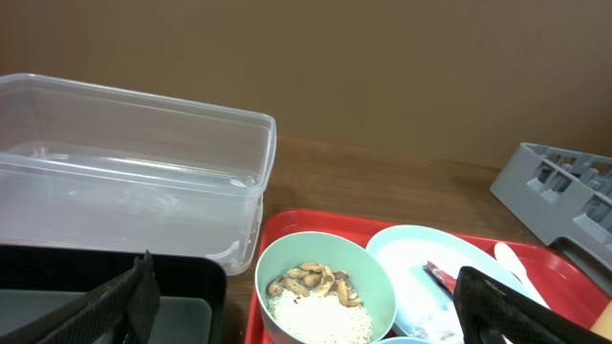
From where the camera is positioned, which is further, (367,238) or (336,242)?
(367,238)

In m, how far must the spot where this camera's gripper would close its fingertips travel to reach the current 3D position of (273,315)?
0.191

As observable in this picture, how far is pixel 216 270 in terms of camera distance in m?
0.257

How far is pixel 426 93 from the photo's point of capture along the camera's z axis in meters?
0.588

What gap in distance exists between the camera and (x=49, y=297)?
0.804 feet

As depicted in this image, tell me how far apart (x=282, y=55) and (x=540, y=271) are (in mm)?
499

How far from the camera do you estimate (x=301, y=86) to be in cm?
56.7

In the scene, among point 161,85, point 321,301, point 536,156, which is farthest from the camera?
point 161,85

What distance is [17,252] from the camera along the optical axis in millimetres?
235

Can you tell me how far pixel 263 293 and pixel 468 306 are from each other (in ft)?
0.693

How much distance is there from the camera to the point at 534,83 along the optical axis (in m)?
0.592

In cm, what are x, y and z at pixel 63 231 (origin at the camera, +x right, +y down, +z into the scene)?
(-23.7, 5.7, 30.0)

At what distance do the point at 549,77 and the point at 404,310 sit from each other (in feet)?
1.849

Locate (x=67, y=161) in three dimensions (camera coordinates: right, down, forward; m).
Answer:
(-0.315, -0.016, 0.404)

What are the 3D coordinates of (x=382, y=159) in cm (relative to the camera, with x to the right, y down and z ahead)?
(14.9, -2.8, 60.9)

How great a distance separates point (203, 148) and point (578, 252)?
1.746 feet

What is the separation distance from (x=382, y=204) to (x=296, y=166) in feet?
0.497

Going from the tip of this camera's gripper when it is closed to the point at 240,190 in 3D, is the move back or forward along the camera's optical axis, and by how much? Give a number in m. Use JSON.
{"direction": "forward", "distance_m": 0.152}

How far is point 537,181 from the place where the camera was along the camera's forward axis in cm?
49.4

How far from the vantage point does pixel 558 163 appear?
0.563m

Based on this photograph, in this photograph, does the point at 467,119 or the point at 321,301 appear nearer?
the point at 321,301

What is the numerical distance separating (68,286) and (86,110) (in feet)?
0.787

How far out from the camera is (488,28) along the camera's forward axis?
21.01 inches

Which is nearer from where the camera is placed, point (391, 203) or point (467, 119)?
point (391, 203)

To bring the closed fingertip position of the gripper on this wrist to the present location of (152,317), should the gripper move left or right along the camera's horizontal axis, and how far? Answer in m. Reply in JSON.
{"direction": "left", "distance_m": 0.046}

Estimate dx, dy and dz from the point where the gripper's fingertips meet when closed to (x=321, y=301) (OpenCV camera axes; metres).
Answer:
(0.015, 0.083, 0.187)

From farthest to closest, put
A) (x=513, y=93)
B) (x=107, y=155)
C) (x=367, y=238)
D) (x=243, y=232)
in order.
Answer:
(x=513, y=93), (x=107, y=155), (x=367, y=238), (x=243, y=232)
